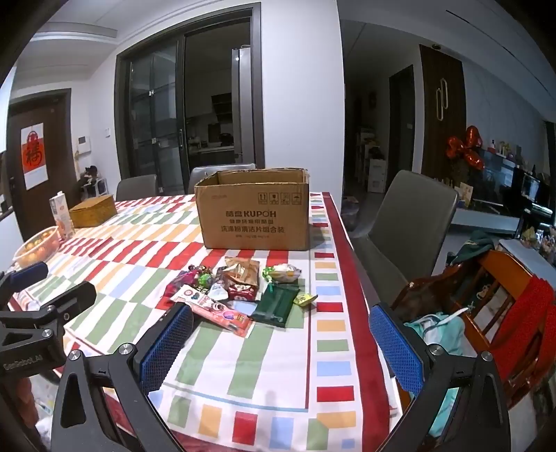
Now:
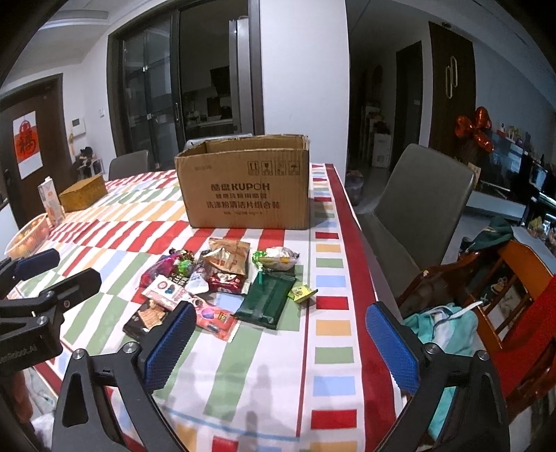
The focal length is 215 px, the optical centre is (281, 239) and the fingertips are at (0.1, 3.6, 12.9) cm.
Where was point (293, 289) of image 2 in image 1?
[297, 296]
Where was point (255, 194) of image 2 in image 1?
[264, 220]
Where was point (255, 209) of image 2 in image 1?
[263, 233]
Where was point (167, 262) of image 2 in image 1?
[189, 275]
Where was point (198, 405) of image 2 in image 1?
[223, 388]
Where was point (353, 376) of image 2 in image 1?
[348, 361]
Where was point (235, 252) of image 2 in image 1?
[249, 268]
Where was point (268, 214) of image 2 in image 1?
[274, 237]
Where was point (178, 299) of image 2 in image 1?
[201, 304]
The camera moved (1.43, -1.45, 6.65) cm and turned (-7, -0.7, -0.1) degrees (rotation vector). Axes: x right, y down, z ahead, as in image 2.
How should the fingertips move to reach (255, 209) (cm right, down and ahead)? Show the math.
In image 1: (263, 233)
Lens distortion: too large to triangulate
Estimated depth ≈ 37.2 cm
Right of the camera = (x - centre x) * depth / focal length = (255 - 281) * 37.2 / 215 = -4.5 cm
Down from the camera = (y - centre y) * depth / focal length = (209 - 239) * 37.2 / 215 = -5.2 cm
Offset = (right, down, depth) - fingertips = (-4.5, -5.2, 37.2) - (0.1, 3.6, 12.9) = (-4.6, -8.8, 24.3) cm
If I closed now, would that point be between the fingertips? no
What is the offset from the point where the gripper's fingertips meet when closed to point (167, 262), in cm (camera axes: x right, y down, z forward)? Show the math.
In image 1: (189, 275)
Lens distortion: too large to triangulate
Estimated depth ≈ 28.8 cm
Right of the camera ≈ -17.0 cm
Down from the camera ≈ 3.4 cm
Offset = (right, down, depth) - fingertips = (-17.0, 3.4, 28.8) - (0.1, 3.6, 12.9) = (-17.1, -0.2, 15.9) cm
If I closed now, would that point be between the fingertips? no
